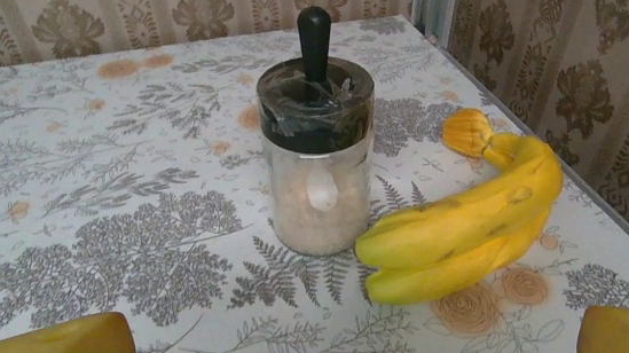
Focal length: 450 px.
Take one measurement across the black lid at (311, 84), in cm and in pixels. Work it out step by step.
True size ≈ 6.2 cm
Opposite edges: (279, 64), (371, 122)
Apparent size = √((371 - 279)² + (122 - 64)²) = 109 px
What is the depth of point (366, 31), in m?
0.538
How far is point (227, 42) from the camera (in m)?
0.511
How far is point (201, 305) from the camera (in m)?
0.259
